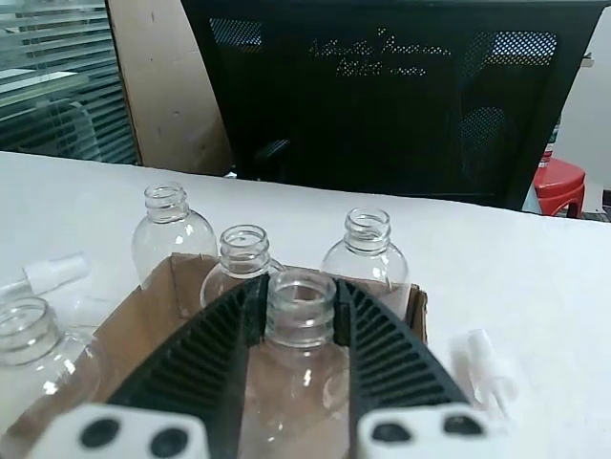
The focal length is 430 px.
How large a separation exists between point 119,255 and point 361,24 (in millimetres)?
351

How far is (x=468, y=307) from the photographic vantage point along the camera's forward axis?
0.327m

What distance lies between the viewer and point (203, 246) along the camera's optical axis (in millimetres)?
241

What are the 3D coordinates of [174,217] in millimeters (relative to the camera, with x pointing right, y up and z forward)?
(-74, 7, 229)

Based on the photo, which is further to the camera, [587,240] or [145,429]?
[587,240]

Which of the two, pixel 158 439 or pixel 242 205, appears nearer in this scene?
pixel 158 439

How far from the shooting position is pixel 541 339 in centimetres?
29.9

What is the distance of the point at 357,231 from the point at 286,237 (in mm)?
185

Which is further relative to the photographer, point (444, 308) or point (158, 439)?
point (444, 308)

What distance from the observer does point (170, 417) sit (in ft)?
0.240

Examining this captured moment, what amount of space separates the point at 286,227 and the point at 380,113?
9.13 inches

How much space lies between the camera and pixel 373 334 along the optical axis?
10.4cm

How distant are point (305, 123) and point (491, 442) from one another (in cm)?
53.6

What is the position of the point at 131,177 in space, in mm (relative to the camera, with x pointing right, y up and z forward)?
(-205, 59, 485)

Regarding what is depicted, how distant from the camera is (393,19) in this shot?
47.2 cm

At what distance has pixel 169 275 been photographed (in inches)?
10.07

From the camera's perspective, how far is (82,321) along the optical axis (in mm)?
296

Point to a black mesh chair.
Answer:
(401, 86)
